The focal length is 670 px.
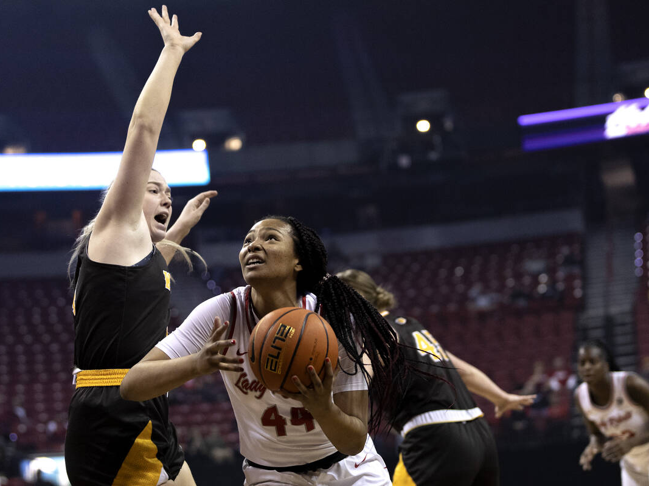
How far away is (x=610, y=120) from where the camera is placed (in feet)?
59.4

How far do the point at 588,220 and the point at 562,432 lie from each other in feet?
38.5

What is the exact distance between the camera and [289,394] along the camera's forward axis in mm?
2231

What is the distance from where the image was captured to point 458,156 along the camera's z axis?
61.2 ft

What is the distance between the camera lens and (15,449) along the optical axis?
10983 mm

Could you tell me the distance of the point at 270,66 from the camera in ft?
65.2

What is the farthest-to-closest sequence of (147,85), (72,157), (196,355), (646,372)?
(72,157) > (646,372) > (147,85) > (196,355)

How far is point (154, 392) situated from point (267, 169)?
1766cm

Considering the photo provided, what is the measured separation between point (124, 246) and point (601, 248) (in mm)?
17736

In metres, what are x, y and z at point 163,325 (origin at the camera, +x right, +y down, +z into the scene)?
(-0.67, 0.34, 2.80)

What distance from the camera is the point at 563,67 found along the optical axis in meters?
20.1

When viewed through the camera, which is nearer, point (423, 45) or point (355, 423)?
point (355, 423)

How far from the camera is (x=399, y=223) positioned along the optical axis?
65.3 feet

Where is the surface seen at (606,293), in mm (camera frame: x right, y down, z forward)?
(6917, 1230, 16444)

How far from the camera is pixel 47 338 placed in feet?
55.0

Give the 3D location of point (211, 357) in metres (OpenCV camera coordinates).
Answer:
(-0.34, 0.35, 2.03)

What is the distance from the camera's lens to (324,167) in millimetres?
19235

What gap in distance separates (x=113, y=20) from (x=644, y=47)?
15054 millimetres

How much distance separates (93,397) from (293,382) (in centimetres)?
86

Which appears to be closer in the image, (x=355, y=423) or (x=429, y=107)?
(x=355, y=423)

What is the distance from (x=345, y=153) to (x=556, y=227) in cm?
639

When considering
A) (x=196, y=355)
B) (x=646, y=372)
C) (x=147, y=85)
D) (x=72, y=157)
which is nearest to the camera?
(x=196, y=355)

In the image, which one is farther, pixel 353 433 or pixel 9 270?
pixel 9 270
